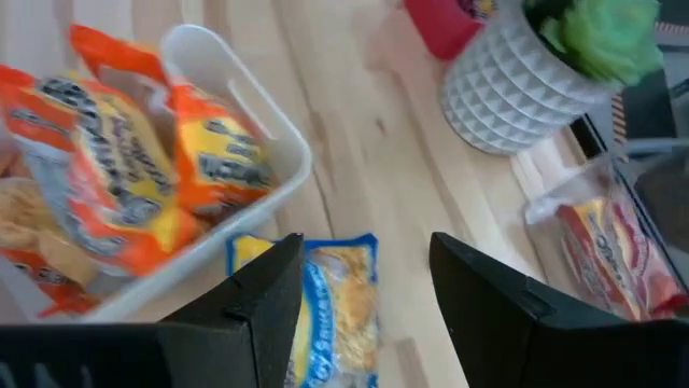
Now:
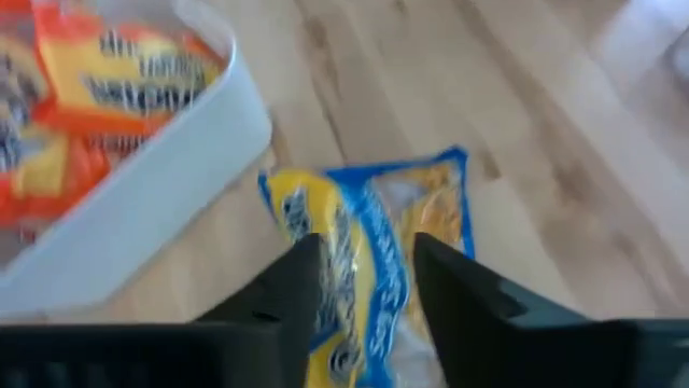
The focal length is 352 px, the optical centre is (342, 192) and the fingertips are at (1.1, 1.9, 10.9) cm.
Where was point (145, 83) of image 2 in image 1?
[227, 161]
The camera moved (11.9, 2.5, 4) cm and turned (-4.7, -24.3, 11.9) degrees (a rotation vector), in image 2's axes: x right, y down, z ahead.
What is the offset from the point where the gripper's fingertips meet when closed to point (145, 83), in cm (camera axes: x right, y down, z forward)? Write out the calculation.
Match in image 1: (227, 161)
Lens distortion: small
Corrected for the turn = (227, 161) rotated by (4.7, 24.3, -11.9) degrees = (372, 142)
Parallax in x = 372 - 145 = 227 px
Pixels from centre = 372 - 342 = 30 px
Depth = (focal length · move right - pixels from centre · move ahead) / parallax = (352 · 11.9 - 30 · 4) / 227 = (4188.8 - 120) / 227 = 4068.8 / 227 = 17.9 cm
Right of the camera = (x - centre x) · depth / focal length = (145 - 342) · 17.9 / 352 = -10.0 cm
Down from the camera = (y - centre y) · depth / focal length = (83 - 192) · 17.9 / 352 = -5.5 cm
Offset = (right, down, depth) - fingertips = (-10.0, -5.5, 17.9) - (1.1, 1.9, 10.9) = (-11.1, -7.4, 7.0) cm
Between the fingers? no
